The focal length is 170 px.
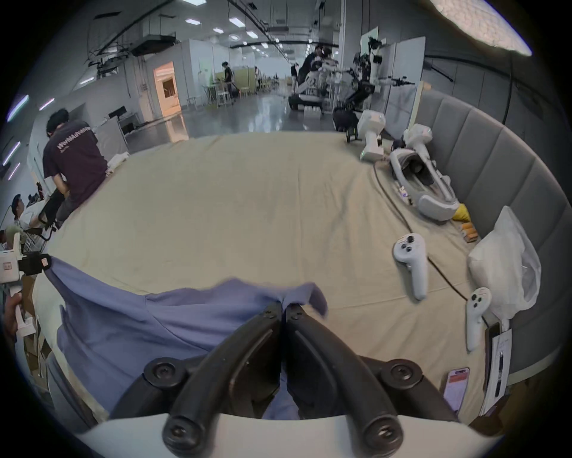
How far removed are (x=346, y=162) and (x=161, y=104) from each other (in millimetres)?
7801

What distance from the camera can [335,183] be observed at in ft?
1.434

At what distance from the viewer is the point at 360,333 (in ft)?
0.686

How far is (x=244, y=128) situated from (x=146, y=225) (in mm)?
2661

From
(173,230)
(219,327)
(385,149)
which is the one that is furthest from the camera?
(385,149)

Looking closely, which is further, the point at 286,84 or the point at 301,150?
the point at 286,84

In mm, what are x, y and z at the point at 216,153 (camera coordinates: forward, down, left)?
(578, -295, 269)

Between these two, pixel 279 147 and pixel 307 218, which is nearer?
pixel 307 218

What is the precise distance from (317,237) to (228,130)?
2788mm

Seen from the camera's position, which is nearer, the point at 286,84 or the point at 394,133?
the point at 394,133

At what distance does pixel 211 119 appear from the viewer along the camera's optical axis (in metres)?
3.055

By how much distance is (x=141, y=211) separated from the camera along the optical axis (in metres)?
0.374

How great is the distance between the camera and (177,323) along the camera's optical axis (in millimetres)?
179

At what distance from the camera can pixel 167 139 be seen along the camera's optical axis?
255.8 cm

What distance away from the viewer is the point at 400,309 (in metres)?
0.225

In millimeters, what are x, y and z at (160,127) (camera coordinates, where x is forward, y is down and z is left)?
(3469, -3005, 3727)

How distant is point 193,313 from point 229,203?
0.857 feet

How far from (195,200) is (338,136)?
0.679 metres

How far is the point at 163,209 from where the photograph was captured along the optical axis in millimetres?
376

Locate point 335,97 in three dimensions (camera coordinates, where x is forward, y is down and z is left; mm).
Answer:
(2765, -2791, -1046)

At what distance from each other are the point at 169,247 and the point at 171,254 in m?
0.019

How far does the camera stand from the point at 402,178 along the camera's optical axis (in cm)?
39.9

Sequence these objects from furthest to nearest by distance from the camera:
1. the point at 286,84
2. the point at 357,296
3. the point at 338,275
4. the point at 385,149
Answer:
the point at 286,84, the point at 385,149, the point at 338,275, the point at 357,296
